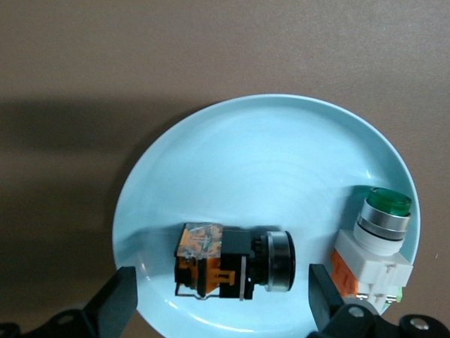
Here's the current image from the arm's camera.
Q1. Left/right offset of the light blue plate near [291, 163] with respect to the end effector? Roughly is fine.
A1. It comes to 0.04 metres to the right.

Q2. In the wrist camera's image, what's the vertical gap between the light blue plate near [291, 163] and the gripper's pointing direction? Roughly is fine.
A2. Jog 0.06 metres up.

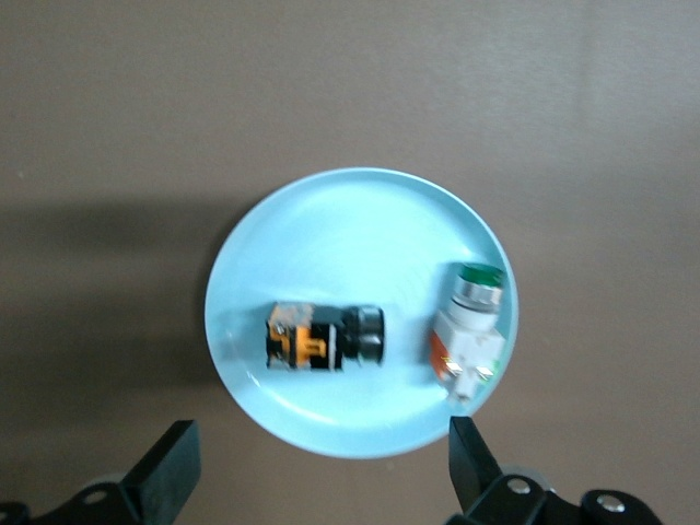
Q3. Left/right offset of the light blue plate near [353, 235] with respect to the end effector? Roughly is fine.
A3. It comes to 0.01 metres to the right.

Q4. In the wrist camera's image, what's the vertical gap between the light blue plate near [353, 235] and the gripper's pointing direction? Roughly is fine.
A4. Jog 0.07 metres up.

